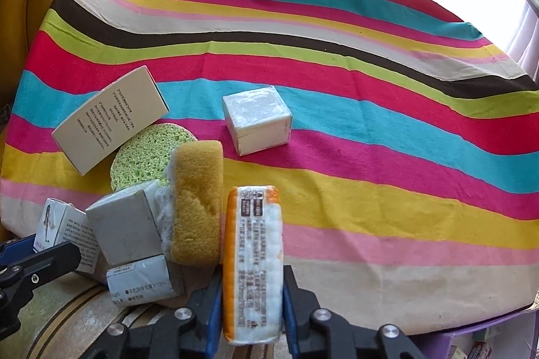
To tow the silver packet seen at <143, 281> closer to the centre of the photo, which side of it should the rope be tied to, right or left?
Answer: Right.
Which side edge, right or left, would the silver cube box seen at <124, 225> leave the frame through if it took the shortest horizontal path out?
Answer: Left.
